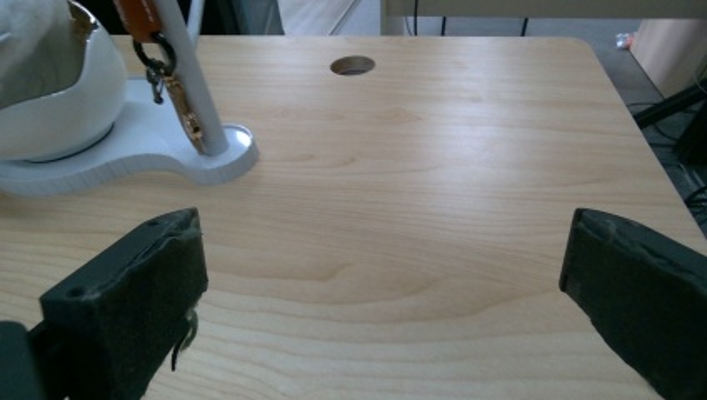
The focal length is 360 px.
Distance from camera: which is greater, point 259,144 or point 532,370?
point 259,144
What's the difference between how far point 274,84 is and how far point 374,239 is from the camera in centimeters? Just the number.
15.9
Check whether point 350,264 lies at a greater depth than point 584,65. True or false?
False.
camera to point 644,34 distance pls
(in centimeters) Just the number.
168.5
